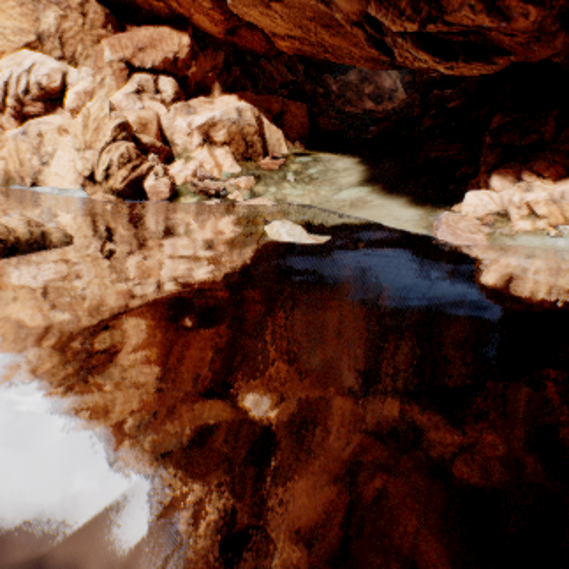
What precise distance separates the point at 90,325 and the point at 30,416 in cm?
583

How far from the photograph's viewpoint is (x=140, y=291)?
22922 mm

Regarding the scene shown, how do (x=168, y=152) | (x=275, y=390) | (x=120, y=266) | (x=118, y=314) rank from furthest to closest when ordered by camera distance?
(x=168, y=152), (x=120, y=266), (x=118, y=314), (x=275, y=390)

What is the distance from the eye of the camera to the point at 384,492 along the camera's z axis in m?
11.6

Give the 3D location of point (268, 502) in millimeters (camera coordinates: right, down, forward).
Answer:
(-316, 3913, 11239)

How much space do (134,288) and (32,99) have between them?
146ft

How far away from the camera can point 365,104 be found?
72351mm

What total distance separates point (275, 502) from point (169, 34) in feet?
181

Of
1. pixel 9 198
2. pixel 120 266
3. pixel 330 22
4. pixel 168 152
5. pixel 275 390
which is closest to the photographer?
pixel 275 390

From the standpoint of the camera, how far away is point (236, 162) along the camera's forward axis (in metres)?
52.2

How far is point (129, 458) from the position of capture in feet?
40.7

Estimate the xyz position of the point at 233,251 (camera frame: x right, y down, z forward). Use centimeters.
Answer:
(-274, -195, 2980)

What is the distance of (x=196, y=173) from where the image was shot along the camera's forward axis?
48770mm

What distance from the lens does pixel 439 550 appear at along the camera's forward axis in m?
10.2

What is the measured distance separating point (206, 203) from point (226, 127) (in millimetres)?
9947

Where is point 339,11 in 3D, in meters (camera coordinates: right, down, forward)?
(3.84, -19.42, 37.39)

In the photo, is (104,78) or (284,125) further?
(284,125)

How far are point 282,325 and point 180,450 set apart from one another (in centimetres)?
771

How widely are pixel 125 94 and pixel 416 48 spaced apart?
2898cm

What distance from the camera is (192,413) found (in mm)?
14193

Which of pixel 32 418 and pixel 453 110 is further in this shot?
pixel 453 110

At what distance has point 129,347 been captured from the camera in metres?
17.8

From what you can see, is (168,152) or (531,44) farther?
(168,152)
